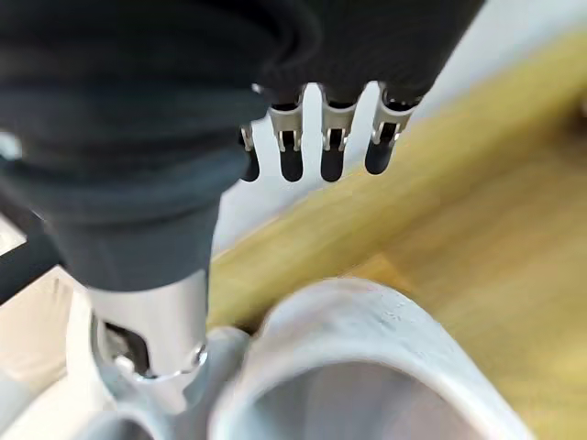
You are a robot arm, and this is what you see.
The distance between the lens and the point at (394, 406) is 124 mm.
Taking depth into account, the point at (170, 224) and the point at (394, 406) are 123 mm apart.
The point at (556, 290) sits 146 mm from the camera.
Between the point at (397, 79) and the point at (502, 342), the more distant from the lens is the point at (502, 342).
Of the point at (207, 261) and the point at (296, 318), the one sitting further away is the point at (296, 318).
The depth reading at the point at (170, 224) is 58 mm.
